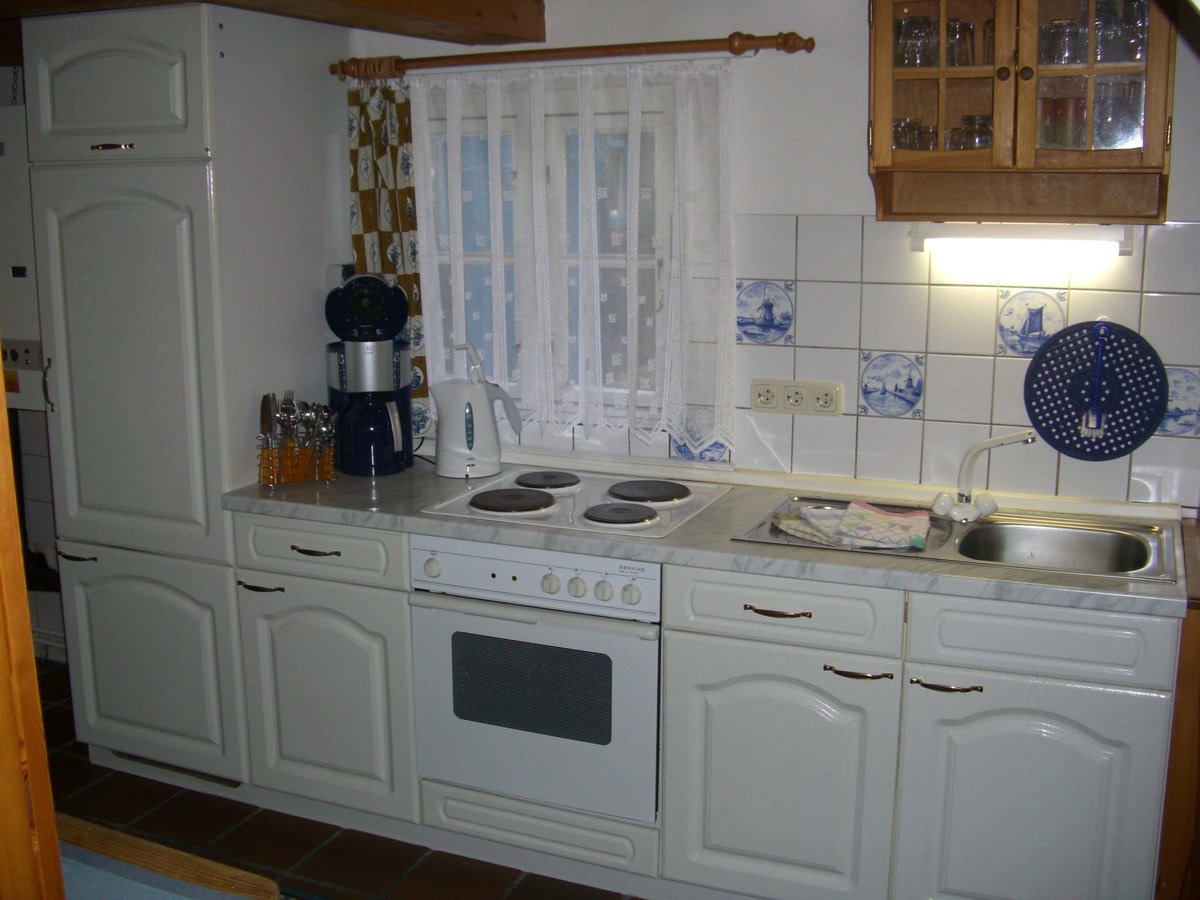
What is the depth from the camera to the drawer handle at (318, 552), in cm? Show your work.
Edge pixels: (291, 549), (340, 556)
Physical span parallel to the image plane ~ 11.5 cm
Span in pixels = sqrt((340 - 291)**2 + (556 - 549)**2) = 49 px
Focal length ~ 1320 px
Distance from the camera = focal length * physical span / span in pixels = 1320 * 11.5 / 49 = 309.8 cm
